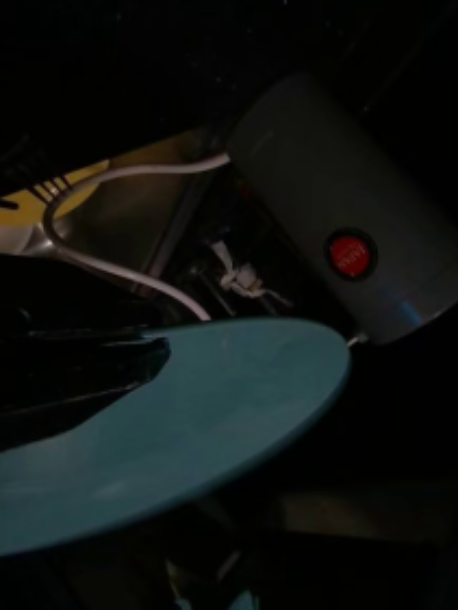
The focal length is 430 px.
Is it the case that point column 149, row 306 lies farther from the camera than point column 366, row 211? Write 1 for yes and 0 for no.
0
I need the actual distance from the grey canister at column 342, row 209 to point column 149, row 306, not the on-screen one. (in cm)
29.0
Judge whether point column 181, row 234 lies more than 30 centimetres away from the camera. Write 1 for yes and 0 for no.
1
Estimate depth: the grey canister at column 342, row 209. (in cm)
35.3
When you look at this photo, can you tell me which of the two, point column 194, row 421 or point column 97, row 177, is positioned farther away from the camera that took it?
point column 97, row 177
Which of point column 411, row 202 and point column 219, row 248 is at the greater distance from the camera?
point column 219, row 248
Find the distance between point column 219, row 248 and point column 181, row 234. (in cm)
6.2
